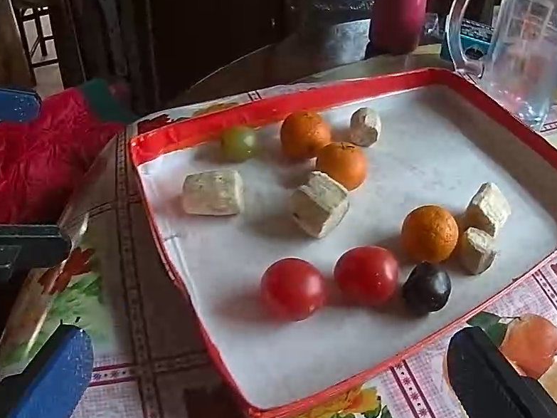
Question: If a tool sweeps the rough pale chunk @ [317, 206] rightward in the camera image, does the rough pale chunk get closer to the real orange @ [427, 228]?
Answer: yes

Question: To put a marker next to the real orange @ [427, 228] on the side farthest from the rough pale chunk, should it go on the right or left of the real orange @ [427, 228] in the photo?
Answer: right

